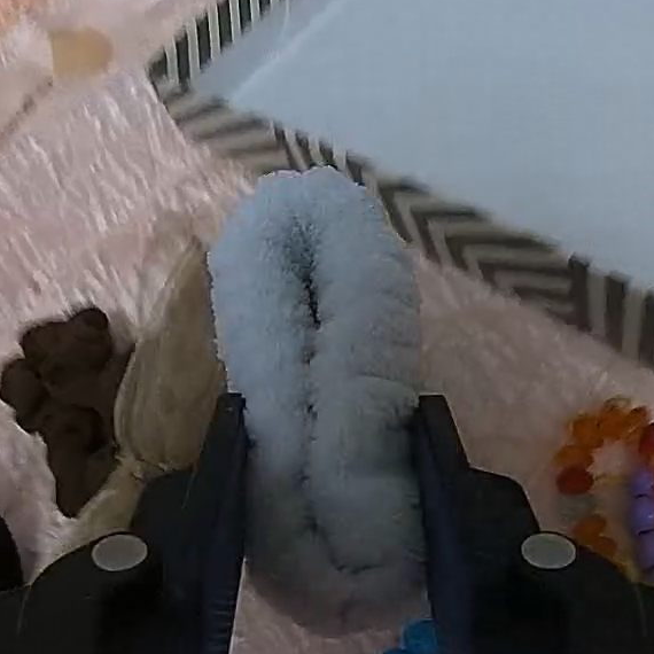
From this vantage point, how far off is the pale blue fluffy scrunchie at <312, 277>? Use a full sentence.
In camera coordinates, the pale blue fluffy scrunchie at <312, 277> has a depth of 12.6 cm.
Give your best guess for how wide the pale blue fluffy scrunchie at <312, 277> is. Use a full sentence.
The pale blue fluffy scrunchie at <312, 277> is roughly 2.8 cm across.
